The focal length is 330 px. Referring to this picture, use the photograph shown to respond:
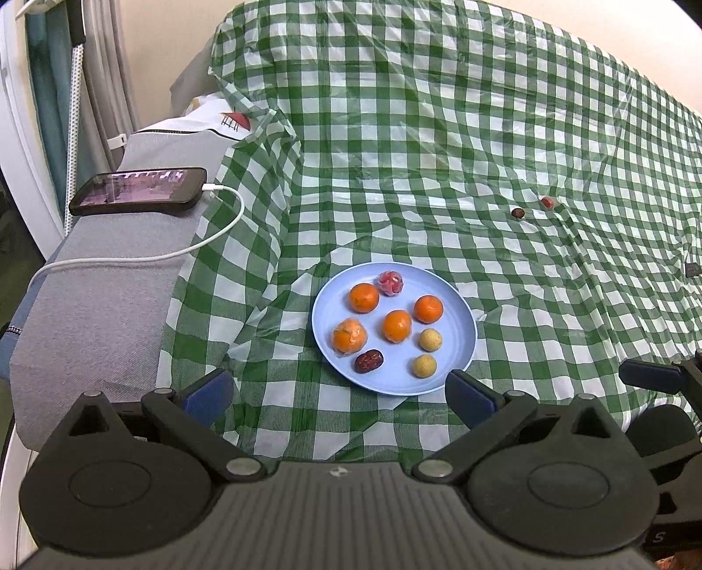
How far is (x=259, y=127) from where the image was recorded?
419 mm

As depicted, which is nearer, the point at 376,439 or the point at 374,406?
the point at 376,439

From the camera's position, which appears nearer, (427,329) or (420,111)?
(427,329)

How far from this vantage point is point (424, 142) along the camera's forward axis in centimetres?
62.1

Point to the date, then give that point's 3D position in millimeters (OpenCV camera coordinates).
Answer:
(369, 361), at (31, 74, 348)

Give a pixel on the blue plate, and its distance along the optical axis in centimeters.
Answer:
(456, 333), 38.9 centimeters

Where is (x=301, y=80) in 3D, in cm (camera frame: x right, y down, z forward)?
(-7.8, -42.3, 55.1)

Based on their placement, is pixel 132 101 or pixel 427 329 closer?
pixel 427 329

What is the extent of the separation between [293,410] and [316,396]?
3.0 centimetres

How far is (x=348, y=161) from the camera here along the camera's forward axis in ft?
2.09

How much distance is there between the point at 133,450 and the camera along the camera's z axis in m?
0.06

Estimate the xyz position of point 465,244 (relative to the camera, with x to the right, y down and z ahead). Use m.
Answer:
(0.215, -0.082, 0.528)

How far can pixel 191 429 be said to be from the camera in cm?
7.1

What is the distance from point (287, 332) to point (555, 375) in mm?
351

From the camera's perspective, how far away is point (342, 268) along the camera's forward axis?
46.8 centimetres

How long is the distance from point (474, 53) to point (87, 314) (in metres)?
0.79

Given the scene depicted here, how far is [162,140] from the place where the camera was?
386 mm

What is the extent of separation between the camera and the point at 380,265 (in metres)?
0.45

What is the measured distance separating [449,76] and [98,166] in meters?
0.87
